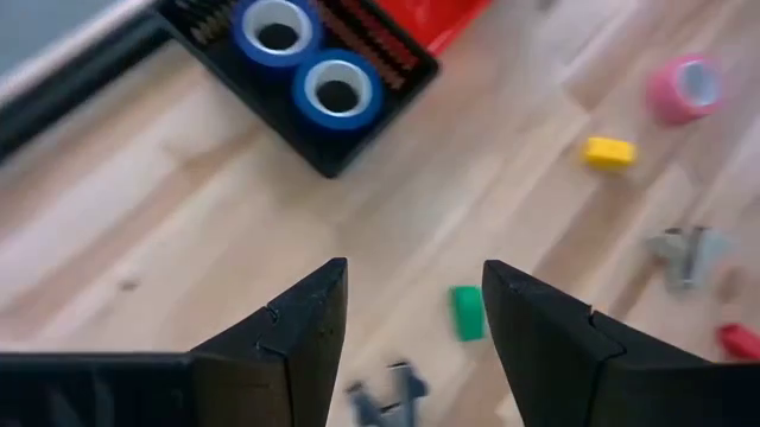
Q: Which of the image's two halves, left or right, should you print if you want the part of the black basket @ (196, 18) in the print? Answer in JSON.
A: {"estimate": "left"}
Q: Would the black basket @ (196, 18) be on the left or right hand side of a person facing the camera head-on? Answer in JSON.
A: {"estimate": "right"}
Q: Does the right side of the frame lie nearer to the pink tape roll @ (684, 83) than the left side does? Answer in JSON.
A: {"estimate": "yes"}
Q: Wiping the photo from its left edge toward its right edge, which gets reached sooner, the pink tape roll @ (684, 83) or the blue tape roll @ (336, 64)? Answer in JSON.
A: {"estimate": "the blue tape roll"}
